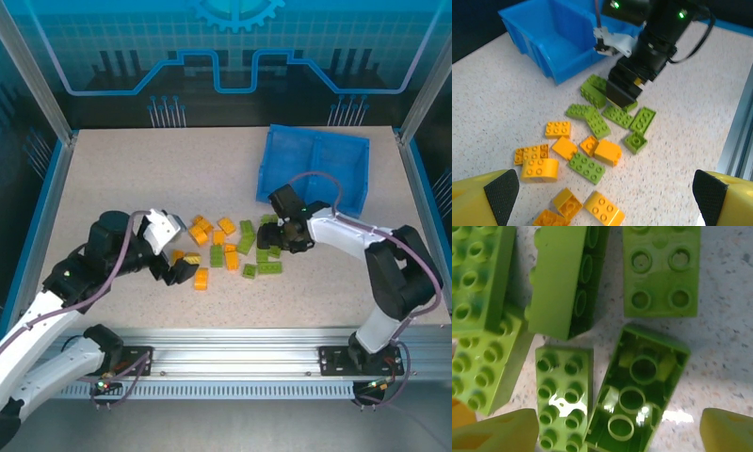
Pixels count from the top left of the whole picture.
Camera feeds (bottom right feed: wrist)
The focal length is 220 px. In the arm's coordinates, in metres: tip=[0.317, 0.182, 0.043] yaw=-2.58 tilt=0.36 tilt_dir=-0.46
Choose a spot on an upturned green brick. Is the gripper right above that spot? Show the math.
Upturned green brick: pixel (634, 417)
Spot straight below the gripper: (623, 406)
Error right in the image ≈ 0.005 m
Error up in the image ≈ -0.008 m
Image right, in the arm's axes = (cos(yaw), sin(yaw)) = (cos(-2.58), sin(-2.58)) = (-0.846, -0.533)
Image up, in the arm's axes = (-sin(yaw), cos(yaw)) = (0.533, -0.846)
Move = error right · image right + error up · image up = 0.005 · (-0.846, -0.533) + (-0.008) · (0.533, -0.846) = (-0.008, 0.004) m
New position = tip + move = (0.317, 0.182) + (-0.008, 0.004) = (0.309, 0.186) m
Length of the move = √((-0.008)² + 0.004²) = 0.009 m
Lined up (within 0.02 m)? 0.009 < 0.02, so yes
